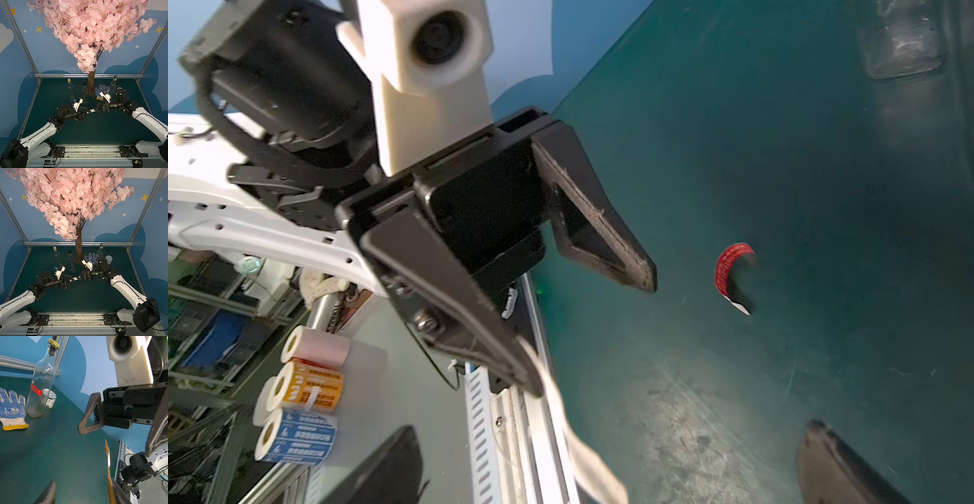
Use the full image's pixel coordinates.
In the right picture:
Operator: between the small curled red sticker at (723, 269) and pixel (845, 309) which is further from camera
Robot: That's the small curled red sticker at (723, 269).
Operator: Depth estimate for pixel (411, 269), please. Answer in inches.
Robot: I'd say 6.2 in.
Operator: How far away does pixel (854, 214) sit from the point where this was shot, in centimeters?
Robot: The camera is 30.3 cm from pixel (854, 214).
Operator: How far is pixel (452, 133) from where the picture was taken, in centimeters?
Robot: It's about 18.6 cm away.
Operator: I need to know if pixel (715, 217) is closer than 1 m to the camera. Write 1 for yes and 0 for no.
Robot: 1
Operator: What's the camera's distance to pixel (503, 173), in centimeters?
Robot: Pixel (503, 173) sits about 18.9 cm away.
